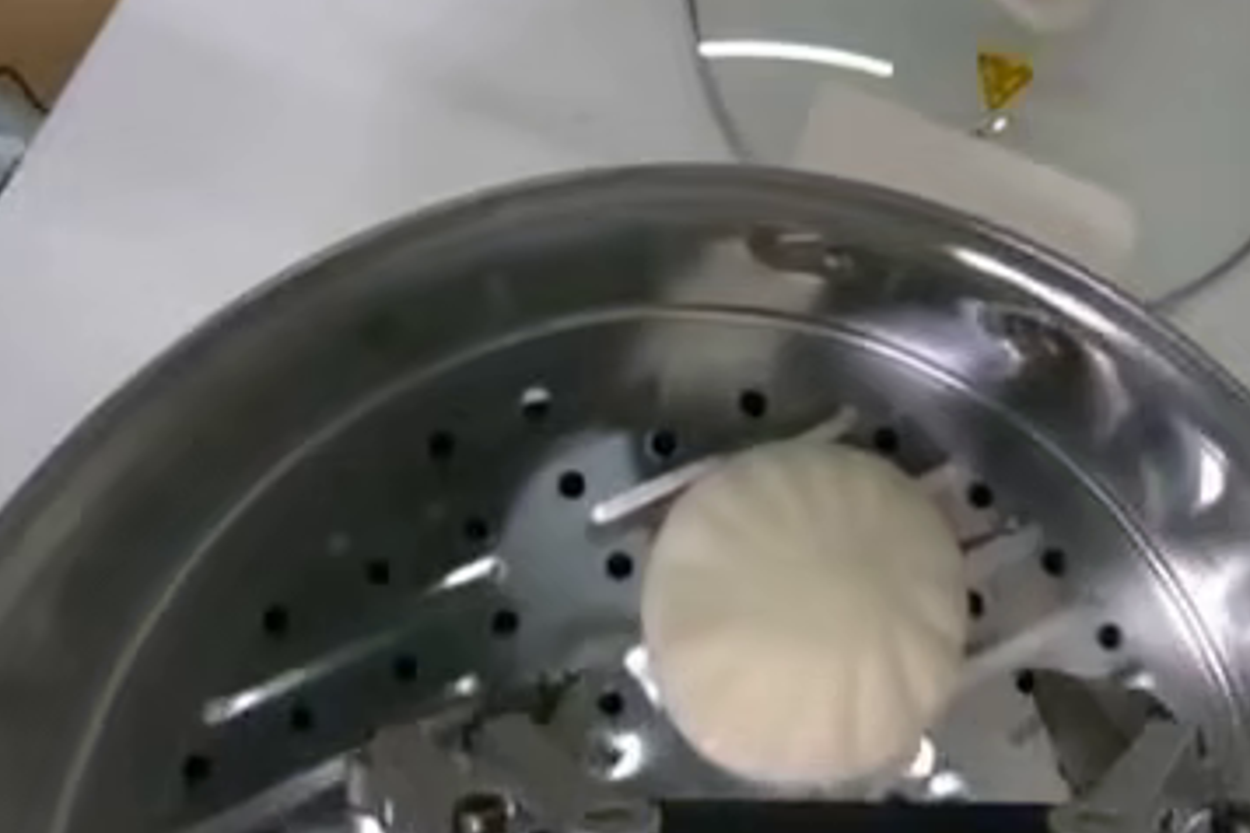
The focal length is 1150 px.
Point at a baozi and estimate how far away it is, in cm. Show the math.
Pixel: (807, 614)
Opposite edges: (642, 610), (968, 610)
Span in pixels = 968 − 642 = 326 px
Real span ≈ 7.0 cm
Distance from the camera = focal length × real span ÷ span in pixels = 1150 × 7.0 ÷ 326 = 24.7 cm
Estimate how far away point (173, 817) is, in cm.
25.0
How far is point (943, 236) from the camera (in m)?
0.230
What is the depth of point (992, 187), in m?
0.251
